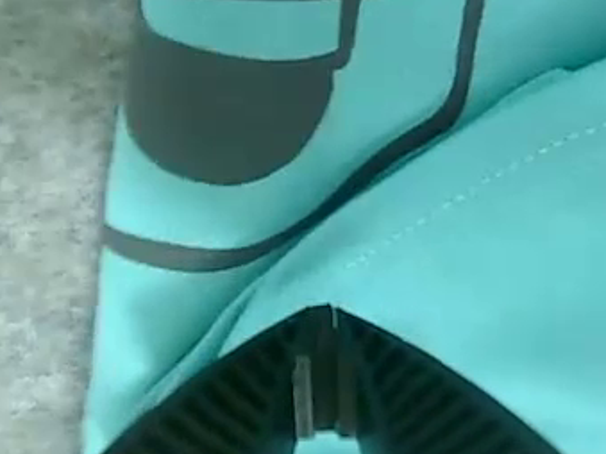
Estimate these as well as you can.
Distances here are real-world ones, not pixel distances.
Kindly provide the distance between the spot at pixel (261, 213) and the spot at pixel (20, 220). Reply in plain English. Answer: Going straight from the spot at pixel (261, 213) to the spot at pixel (20, 220) covers 5.0 cm.
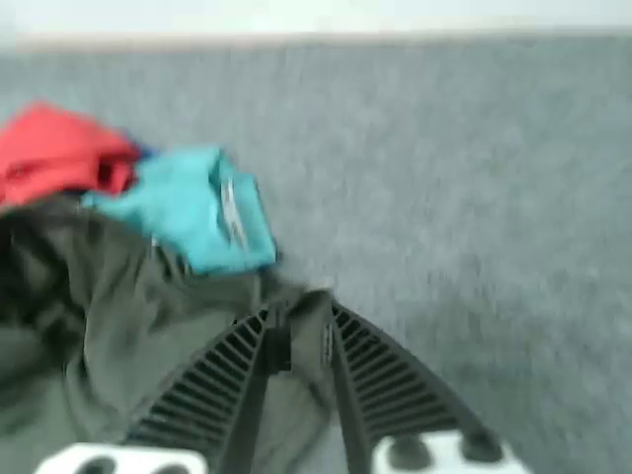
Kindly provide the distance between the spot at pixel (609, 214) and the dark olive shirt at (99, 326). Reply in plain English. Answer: Going straight from the spot at pixel (609, 214) to the dark olive shirt at (99, 326) covers 34.8 cm.
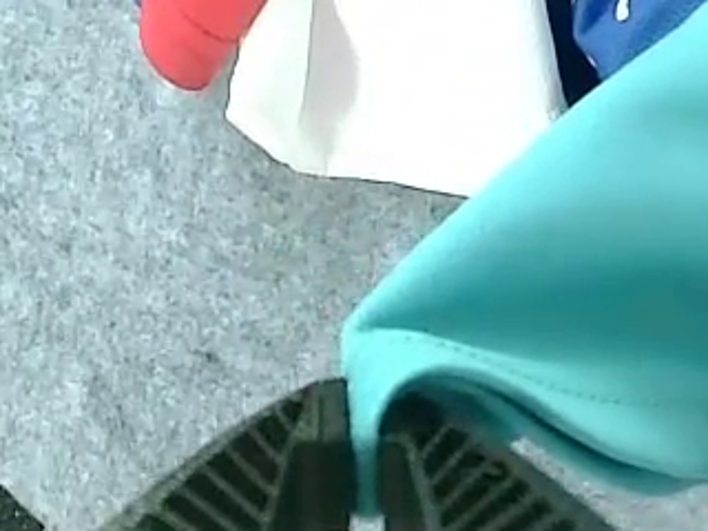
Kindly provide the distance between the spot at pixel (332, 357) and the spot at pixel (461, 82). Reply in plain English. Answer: Going straight from the spot at pixel (332, 357) to the spot at pixel (461, 82) covers 8.5 cm.
